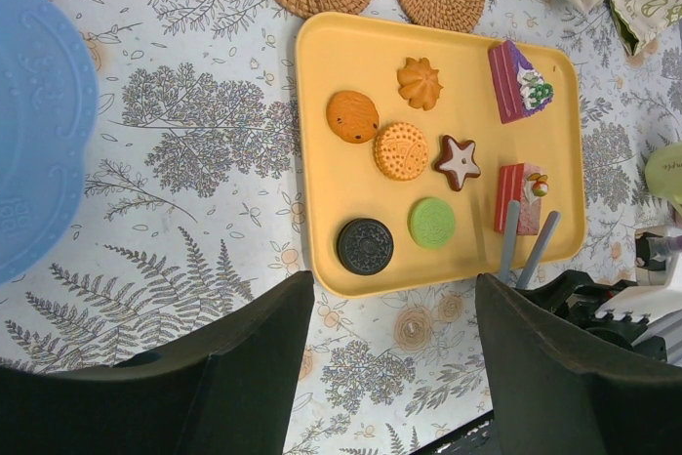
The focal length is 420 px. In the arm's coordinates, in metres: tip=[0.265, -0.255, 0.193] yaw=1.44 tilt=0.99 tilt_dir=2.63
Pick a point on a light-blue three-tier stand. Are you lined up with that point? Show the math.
Light-blue three-tier stand: pixel (24, 133)
Where the gripper would land if lowered straight down: (275, 254)
Gap right in the picture ≈ -0.144 m
Gap up in the picture ≈ 0.073 m
Picture right, in the arm's axes = (cos(yaw), sin(yaw)) = (cos(1.44), sin(1.44)) = (0.130, 0.991)
Picture up, in the arm's axes = (-sin(yaw), cos(yaw)) = (-0.991, 0.130)
Move = gap right × picture right + gap up × picture up = -0.144 × (0.130, 0.991) + 0.073 × (-0.991, 0.130) = (-0.091, -0.133) m
Target = tip + move = (0.265, -0.255) + (-0.091, -0.133) = (0.174, -0.388) m
Distance to move = √((-0.091)² + (-0.133)²) = 0.161 m
Lined up (within 0.02 m)? 0.161 ≥ 0.02, so no
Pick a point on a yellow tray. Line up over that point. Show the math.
Yellow tray: pixel (464, 55)
Where the gripper would land if lowered straight down: (275, 254)
Gap right in the picture ≈ 0.171 m
Gap up in the picture ≈ 0.182 m
Picture right, in the arm's axes = (cos(yaw), sin(yaw)) = (cos(1.44), sin(1.44)) = (0.130, 0.991)
Picture up, in the arm's axes = (-sin(yaw), cos(yaw)) = (-0.991, 0.130)
Move = gap right × picture right + gap up × picture up = 0.171 × (0.130, 0.991) + 0.182 × (-0.991, 0.130) = (-0.158, 0.193) m
Target = tip + move = (0.265, -0.255) + (-0.158, 0.193) = (0.107, -0.062) m
Distance to move = √((-0.158)² + 0.193²) = 0.249 m
Lined up to begin with (within 0.02 m)? 0.249 ≥ 0.02, so no
